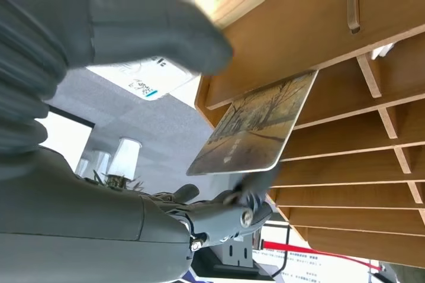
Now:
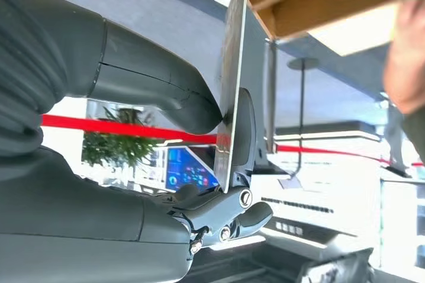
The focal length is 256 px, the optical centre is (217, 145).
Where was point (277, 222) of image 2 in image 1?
out of view
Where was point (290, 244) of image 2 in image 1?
out of view
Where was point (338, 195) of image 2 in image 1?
out of view
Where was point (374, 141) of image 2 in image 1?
hidden
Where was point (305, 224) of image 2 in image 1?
out of view
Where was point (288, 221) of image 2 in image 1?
out of view
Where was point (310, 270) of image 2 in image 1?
out of view
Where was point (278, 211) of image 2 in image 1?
out of view
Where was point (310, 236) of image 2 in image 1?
out of view
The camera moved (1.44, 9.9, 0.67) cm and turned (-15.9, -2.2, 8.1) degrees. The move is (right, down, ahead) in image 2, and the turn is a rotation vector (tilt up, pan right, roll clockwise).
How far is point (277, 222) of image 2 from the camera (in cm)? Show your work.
Same point in image 1: out of view, so can't triangulate
Depth ≈ 594.4 cm
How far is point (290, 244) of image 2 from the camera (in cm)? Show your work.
Same point in image 1: out of view, so can't triangulate
Depth ≈ 565.5 cm
